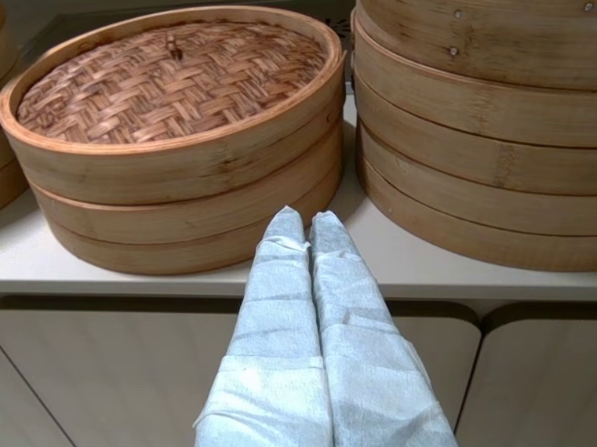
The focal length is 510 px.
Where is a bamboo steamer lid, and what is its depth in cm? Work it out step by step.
Position in the image: (175, 103)
Edge pixels: (10, 139), (342, 73)
Span in pixels = sqrt((342 - 10)**2 + (139 - 73)**2) = 338 px
True span ~ 23.8 cm
Distance = focal length * true span / span in pixels = 510 * 23.8 / 338 = 35.9 cm
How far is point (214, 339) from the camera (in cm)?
43.0
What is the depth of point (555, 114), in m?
0.275
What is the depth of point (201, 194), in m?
0.344
